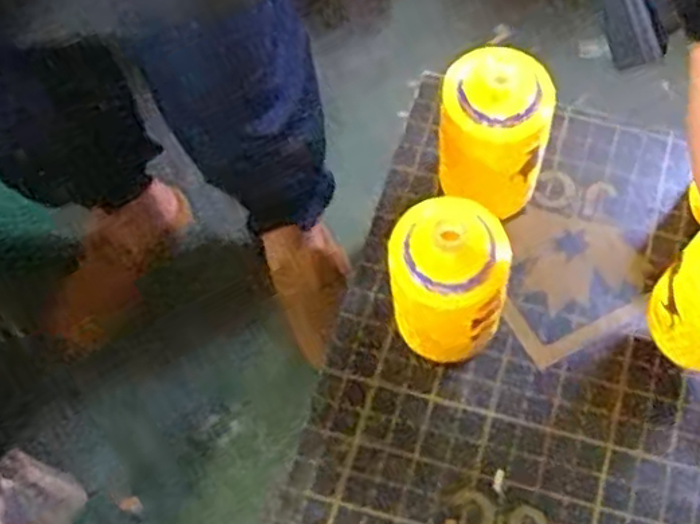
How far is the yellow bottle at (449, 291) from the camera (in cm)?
64.1
